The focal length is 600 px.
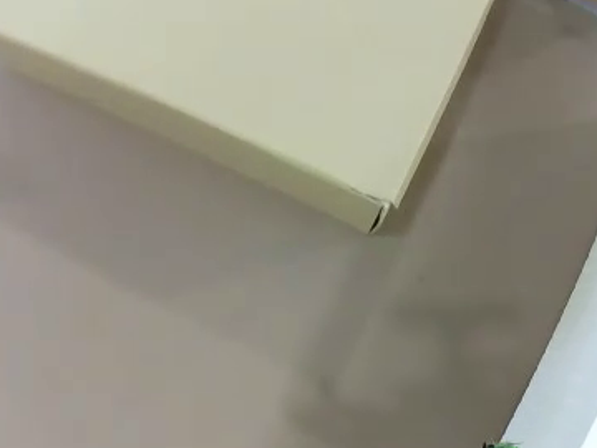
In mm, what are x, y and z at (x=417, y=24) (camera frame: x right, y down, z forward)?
(59, -101, 290)

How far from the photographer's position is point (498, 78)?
15.64 inches

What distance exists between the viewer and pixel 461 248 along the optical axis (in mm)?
391

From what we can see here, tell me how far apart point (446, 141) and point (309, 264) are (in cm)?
12.6

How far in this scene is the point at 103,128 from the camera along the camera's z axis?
1.508 feet

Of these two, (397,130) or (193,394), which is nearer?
(397,130)

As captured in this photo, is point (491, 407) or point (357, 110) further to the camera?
point (491, 407)

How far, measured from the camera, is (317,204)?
40.0cm

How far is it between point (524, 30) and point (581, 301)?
19.2 centimetres

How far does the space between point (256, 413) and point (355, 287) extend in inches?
4.50

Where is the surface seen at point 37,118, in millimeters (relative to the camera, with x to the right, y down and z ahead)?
(-220, -92, 476)

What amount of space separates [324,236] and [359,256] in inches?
1.09

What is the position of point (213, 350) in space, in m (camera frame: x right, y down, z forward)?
(-0.062, 0.090, 0.423)

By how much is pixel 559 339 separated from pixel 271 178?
0.710ft

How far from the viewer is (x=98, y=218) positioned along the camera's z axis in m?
0.453

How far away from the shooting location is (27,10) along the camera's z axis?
335 millimetres

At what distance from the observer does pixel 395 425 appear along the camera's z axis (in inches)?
15.35

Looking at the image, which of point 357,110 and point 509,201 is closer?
point 357,110

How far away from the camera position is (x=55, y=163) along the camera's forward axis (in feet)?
1.533

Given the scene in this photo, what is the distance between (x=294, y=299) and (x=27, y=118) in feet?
0.910

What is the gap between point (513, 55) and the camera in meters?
0.396
